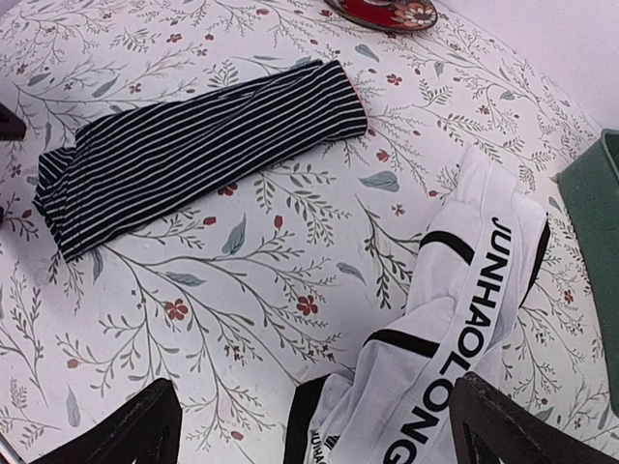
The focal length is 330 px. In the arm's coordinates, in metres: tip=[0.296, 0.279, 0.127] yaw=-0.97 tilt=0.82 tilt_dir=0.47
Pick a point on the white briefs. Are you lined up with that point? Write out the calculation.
White briefs: pixel (456, 320)
Spot straight below the gripper: (292, 374)
Gap right in the picture ≈ 0.101 m
Gap up in the picture ≈ 0.028 m
Picture right, in the arm's axes = (cos(yaw), sin(yaw)) = (cos(-0.97), sin(-0.97)) = (0.565, -0.825)
Picture up, in the arm's axes = (-sin(yaw), cos(yaw)) = (0.825, 0.565)
Move = gap right × picture right + gap up × picture up = 0.101 × (0.565, -0.825) + 0.028 × (0.825, 0.565) = (0.080, -0.068) m
New position = tip + move = (0.296, 0.279) + (0.080, -0.068) = (0.376, 0.211) m
Distance to move = √(0.080² + (-0.068)²) = 0.105 m
Lined up (within 0.02 m)? 0.105 ≥ 0.02, so no
